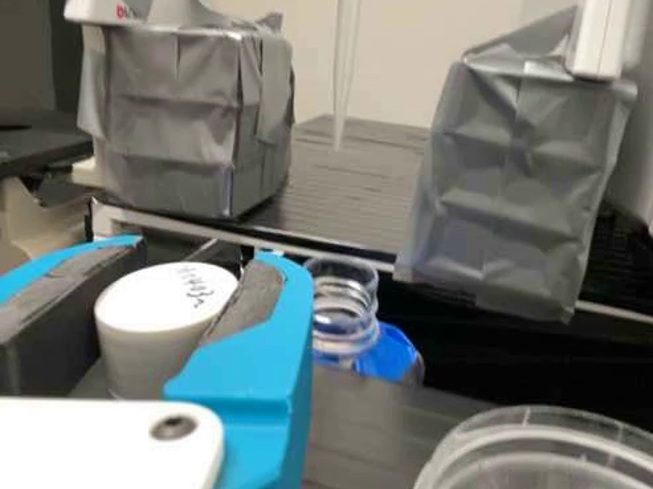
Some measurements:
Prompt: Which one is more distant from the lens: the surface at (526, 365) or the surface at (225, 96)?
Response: the surface at (526, 365)

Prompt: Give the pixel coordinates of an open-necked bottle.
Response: (342, 298)

